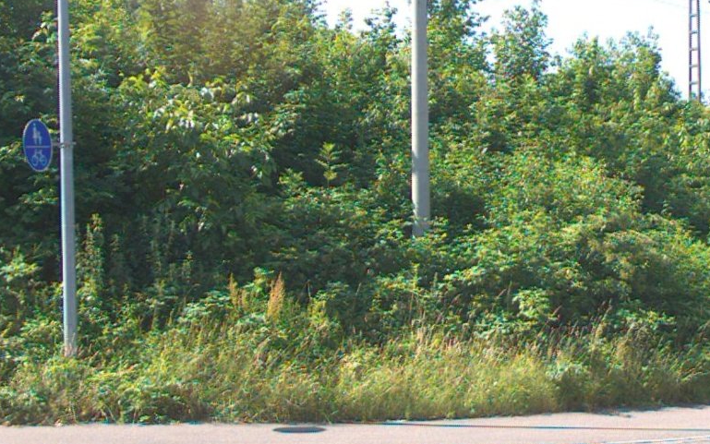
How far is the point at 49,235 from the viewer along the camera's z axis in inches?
832

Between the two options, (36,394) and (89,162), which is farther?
(89,162)

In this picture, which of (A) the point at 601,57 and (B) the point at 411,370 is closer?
(B) the point at 411,370

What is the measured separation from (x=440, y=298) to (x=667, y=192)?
430 inches

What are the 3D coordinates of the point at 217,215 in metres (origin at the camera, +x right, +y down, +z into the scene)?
(-1.87, -0.08, 20.69)

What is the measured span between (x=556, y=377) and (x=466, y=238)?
12.4ft

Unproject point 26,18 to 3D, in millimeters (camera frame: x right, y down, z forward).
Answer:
(-4928, -2905, 23115)

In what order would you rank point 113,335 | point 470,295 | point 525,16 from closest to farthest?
1. point 113,335
2. point 470,295
3. point 525,16

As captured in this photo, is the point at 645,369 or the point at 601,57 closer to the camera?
the point at 645,369

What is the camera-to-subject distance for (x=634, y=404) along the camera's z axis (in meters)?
20.0

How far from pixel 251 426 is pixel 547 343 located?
15.8ft

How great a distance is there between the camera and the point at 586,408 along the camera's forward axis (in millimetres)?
19344

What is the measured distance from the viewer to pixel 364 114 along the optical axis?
26.8m

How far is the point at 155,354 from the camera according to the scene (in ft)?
61.8

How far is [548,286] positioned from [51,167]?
6995 mm

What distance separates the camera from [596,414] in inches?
747

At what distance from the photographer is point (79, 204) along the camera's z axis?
69.6 ft

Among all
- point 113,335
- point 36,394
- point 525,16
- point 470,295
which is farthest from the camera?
point 525,16

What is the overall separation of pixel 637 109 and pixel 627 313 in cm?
1398

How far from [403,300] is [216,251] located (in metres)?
2.64

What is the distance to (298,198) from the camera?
24.9 meters

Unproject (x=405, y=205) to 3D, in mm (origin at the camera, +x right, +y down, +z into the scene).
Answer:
(779, -238, 22737)

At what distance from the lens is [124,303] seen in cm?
1994
